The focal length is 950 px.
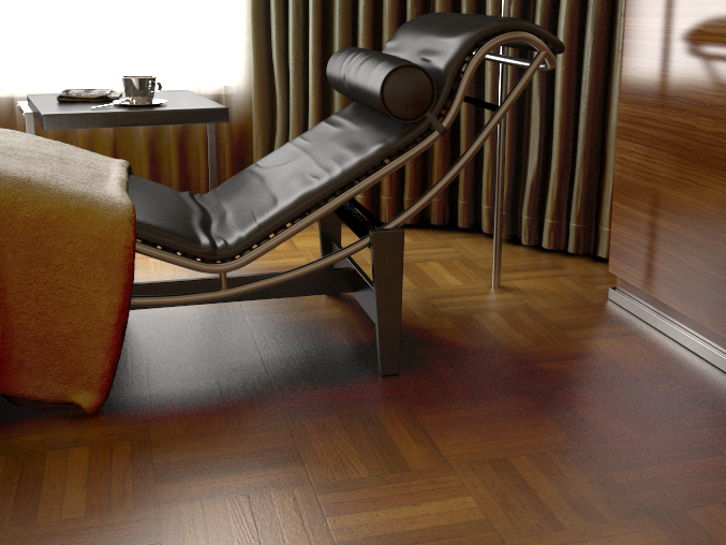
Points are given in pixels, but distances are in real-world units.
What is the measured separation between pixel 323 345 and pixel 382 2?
152cm

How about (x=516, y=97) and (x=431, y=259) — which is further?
(x=431, y=259)

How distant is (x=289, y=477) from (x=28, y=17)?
2442mm

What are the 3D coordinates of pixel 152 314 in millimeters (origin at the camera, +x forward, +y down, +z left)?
(2581, 111, 557)

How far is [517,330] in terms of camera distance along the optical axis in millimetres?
2447

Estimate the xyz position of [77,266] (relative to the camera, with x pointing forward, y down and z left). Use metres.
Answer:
(1.93, -0.01, 0.56)

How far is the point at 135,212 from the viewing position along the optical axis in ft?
6.49

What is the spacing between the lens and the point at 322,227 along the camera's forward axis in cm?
268

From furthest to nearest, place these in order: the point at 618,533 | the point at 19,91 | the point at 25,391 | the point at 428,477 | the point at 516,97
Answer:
the point at 19,91 → the point at 516,97 → the point at 25,391 → the point at 428,477 → the point at 618,533

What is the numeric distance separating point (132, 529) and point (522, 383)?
3.02 feet

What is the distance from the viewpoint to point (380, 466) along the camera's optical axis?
1769mm

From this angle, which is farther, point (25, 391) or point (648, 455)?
point (25, 391)

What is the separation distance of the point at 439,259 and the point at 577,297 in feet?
1.80

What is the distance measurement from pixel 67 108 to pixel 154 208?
0.68 m

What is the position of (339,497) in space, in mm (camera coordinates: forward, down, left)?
(1667, 386, 39)

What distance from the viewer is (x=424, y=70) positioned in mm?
2037

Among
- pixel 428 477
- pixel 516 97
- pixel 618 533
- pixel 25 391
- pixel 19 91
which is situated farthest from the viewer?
pixel 19 91

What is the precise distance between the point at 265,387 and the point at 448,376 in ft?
1.35

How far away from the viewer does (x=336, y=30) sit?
3366mm

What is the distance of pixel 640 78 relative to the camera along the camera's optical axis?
2.40 metres

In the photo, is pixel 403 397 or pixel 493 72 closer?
pixel 403 397

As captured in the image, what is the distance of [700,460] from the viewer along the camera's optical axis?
5.81ft

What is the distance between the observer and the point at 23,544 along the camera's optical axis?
1.55m
